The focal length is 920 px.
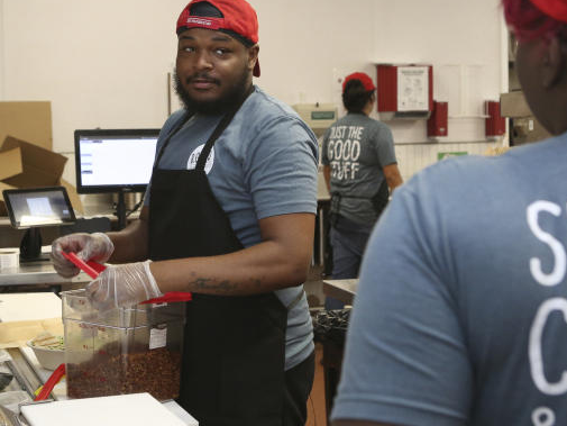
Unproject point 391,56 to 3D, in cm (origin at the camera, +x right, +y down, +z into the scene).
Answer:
(83, -121, 723)

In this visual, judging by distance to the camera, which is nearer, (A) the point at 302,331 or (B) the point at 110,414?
(B) the point at 110,414

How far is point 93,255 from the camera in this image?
2.22 metres

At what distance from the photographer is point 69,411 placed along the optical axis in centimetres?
157

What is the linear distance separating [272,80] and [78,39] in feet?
4.79

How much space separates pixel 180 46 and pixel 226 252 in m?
0.52

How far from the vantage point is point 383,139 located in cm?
588

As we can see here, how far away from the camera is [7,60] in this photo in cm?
629

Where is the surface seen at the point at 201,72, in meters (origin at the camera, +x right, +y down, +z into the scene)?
(-0.19, -0.32, 2.09)

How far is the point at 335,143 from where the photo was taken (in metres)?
6.03

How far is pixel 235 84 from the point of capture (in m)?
2.11

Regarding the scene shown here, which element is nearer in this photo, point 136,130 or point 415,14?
point 136,130

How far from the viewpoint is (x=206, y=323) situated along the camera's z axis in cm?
198

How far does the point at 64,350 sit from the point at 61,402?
1.42 ft

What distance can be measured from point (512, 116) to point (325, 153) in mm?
2955

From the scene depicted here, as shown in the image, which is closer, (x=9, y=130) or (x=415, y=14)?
(x=9, y=130)

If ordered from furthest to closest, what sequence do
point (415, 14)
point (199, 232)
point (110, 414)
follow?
point (415, 14) > point (199, 232) > point (110, 414)

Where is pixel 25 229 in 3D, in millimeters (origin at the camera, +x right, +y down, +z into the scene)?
(-1192, 79, 4200)

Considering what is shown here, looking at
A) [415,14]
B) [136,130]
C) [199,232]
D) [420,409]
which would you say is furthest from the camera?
[415,14]

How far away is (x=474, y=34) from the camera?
7491 millimetres

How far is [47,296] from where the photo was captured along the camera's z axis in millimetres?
3154

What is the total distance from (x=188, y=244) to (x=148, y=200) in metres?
0.26

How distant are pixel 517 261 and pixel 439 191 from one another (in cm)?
9
